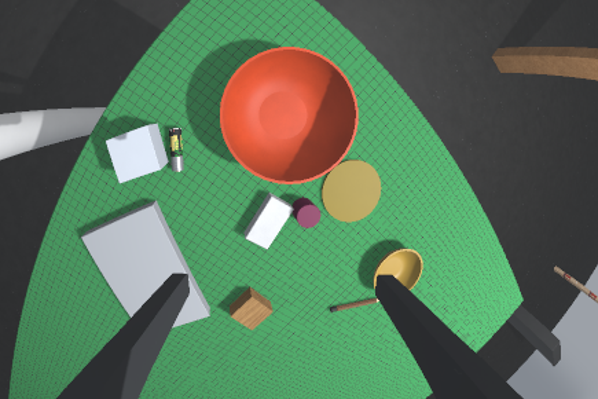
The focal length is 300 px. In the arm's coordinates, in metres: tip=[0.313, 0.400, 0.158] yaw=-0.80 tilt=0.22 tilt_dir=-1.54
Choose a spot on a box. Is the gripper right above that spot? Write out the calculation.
Box: at (268, 220)
Spot straight below the gripper: (245, 173)
Gap right in the picture ≈ 0.026 m
Gap up in the picture ≈ -0.055 m
Picture right, in the arm's axes = (cos(yaw), sin(yaw)) = (cos(-0.80), sin(-0.80)) = (0.697, -0.717)
Picture up, in the arm's axes = (-sin(yaw), cos(yaw)) = (0.717, 0.697)
Move = gap right × picture right + gap up × picture up = 0.026 × (0.697, -0.717) + (-0.055) × (0.717, 0.697) = (-0.021, -0.057) m
Goal = tip + move = (0.313, 0.400) + (-0.021, -0.057) = (0.292, 0.343) m
Distance to move = √((-0.021)² + (-0.057)²) = 0.061 m
Lined up (within 0.02 m)? 0.061 ≥ 0.02, so no
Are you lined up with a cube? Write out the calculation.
Cube: at (138, 153)
Spot straight below the gripper: (245, 173)
Gap right in the picture ≈ -0.116 m
Gap up in the picture ≈ 0.039 m
Picture right, in the arm's axes = (cos(yaw), sin(yaw)) = (cos(-0.80), sin(-0.80)) = (0.697, -0.717)
Picture up, in the arm's axes = (-sin(yaw), cos(yaw)) = (0.717, 0.697)
Move = gap right × picture right + gap up × picture up = -0.116 × (0.697, -0.717) + 0.039 × (0.717, 0.697) = (-0.053, 0.110) m
Goal = tip + move = (0.313, 0.400) + (-0.053, 0.110) = (0.260, 0.510) m
Distance to move = √((-0.053)² + 0.110²) = 0.122 m
Lined up (within 0.02 m)? 0.122 ≥ 0.02, so no
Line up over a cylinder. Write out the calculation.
Cylinder: at (305, 212)
Spot straight below the gripper: (245, 173)
Gap right in the picture ≈ 0.069 m
Gap up in the picture ≈ -0.043 m
Picture right, in the arm's axes = (cos(yaw), sin(yaw)) = (cos(-0.80), sin(-0.80)) = (0.697, -0.717)
Picture up, in the arm's axes = (-sin(yaw), cos(yaw)) = (0.717, 0.697)
Move = gap right × picture right + gap up × picture up = 0.069 × (0.697, -0.717) + (-0.043) × (0.717, 0.697) = (0.017, -0.079) m
Goal = tip + move = (0.313, 0.400) + (0.017, -0.079) = (0.330, 0.321) m
Distance to move = √(0.017² + (-0.079)²) = 0.081 m
Lined up before moving (within 0.02 m)? 0.081 ≥ 0.02, so no
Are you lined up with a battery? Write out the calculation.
Battery: at (176, 149)
Spot straight below the gripper: (245, 173)
Gap right in the picture ≈ -0.080 m
Gap up in the picture ≈ 0.036 m
Picture right, in the arm's axes = (cos(yaw), sin(yaw)) = (cos(-0.80), sin(-0.80)) = (0.697, -0.717)
Picture up, in the arm's axes = (-sin(yaw), cos(yaw)) = (0.717, 0.697)
Move = gap right × picture right + gap up × picture up = -0.080 × (0.697, -0.717) + 0.036 × (0.717, 0.697) = (-0.030, 0.082) m
Goal = tip + move = (0.313, 0.400) + (-0.030, 0.082) = (0.283, 0.482) m
Distance to move = √((-0.030)² + 0.082²) = 0.087 m
Lined up (within 0.02 m)? 0.087 ≥ 0.02, so no
